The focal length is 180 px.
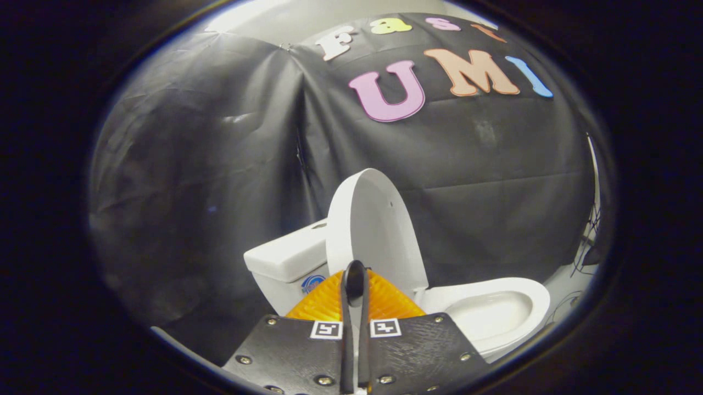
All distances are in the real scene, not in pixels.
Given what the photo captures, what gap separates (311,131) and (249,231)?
0.53 m

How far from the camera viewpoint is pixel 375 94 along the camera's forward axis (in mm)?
663

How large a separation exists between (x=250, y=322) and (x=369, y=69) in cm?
131.4

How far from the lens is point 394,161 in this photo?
70.2 cm

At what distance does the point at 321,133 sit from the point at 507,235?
93.3 cm

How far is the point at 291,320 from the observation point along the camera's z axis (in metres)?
0.07

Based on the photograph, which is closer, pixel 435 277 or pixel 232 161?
pixel 232 161

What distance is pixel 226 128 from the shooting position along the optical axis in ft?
1.43

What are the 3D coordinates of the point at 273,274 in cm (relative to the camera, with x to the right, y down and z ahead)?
(-10.0, 9.7, 18.7)

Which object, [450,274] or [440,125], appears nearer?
[440,125]

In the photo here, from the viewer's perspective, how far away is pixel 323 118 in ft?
2.47

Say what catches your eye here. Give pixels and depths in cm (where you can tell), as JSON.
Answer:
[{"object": "black cloth wall", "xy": [483, 181], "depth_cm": 54.5}, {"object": "cistern", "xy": [288, 260], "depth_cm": 18.8}, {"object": "small round sticker", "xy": [313, 283]}, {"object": "toilet lid", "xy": [369, 230]}, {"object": "pale floor", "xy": [568, 280]}]

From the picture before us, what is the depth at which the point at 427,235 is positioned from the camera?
2.280ft

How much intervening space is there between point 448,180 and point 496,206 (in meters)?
0.23

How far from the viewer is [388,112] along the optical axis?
667mm

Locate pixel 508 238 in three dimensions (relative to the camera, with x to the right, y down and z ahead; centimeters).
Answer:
(61.3, 15.6, 51.9)

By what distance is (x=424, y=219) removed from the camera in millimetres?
689

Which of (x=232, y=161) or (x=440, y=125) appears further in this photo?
(x=440, y=125)
